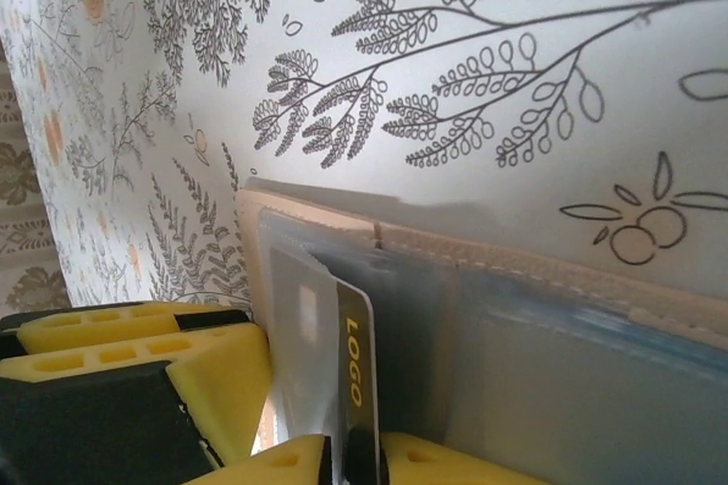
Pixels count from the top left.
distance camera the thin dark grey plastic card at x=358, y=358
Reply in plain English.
The thin dark grey plastic card at x=358, y=358 is at a depth of 3.4 in.
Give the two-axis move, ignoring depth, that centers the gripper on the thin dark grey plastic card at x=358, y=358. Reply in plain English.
In the wrist camera view, aligning the jaws with the thin dark grey plastic card at x=358, y=358 takes a move of 0.0 in to the right and 0.8 in up.
